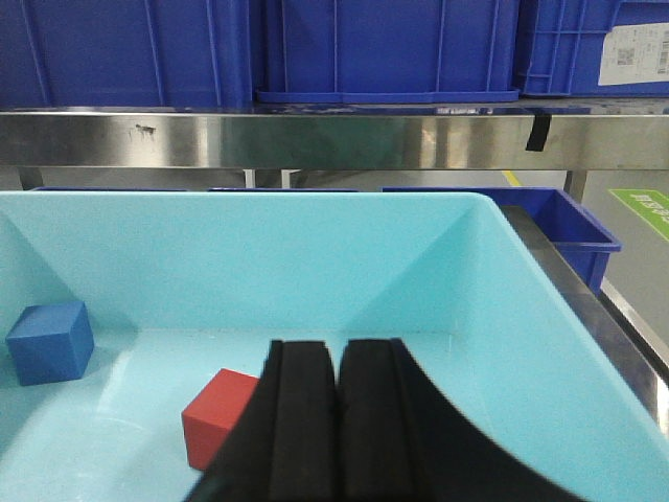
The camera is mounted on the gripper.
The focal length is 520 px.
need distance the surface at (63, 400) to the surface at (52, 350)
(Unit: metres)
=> Best guess: 0.029 metres.
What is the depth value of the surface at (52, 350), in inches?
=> 12.0 inches or so.
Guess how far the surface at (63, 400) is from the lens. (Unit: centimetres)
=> It's 30.1 centimetres away.
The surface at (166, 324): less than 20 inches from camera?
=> Yes.
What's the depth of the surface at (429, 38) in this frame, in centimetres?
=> The camera is 69.0 centimetres from the surface at (429, 38).
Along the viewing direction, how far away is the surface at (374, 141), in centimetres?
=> Depth: 54.0 centimetres.
